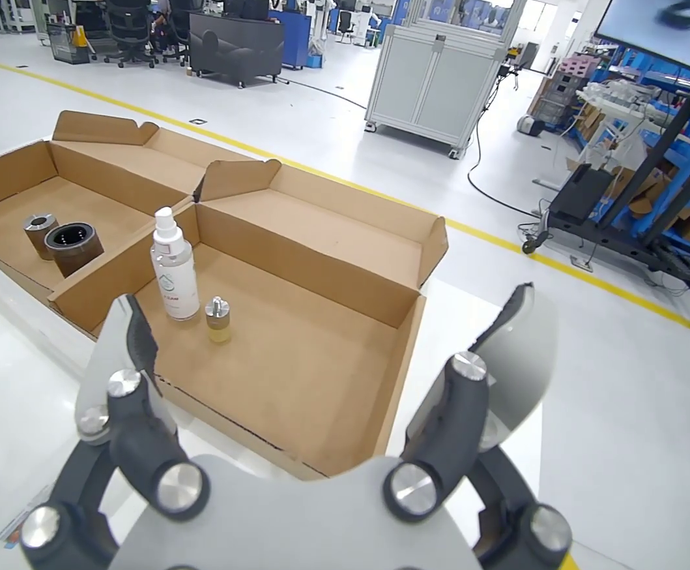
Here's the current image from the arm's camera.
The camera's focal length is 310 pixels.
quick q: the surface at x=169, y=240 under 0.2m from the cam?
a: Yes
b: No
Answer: b
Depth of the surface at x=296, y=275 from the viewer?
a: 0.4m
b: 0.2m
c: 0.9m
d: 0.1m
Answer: a
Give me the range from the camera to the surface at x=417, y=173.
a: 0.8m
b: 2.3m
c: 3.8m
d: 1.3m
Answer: b
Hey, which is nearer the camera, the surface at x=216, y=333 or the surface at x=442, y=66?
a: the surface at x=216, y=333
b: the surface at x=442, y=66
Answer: a
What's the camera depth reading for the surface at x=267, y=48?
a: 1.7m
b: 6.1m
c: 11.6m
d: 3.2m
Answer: d
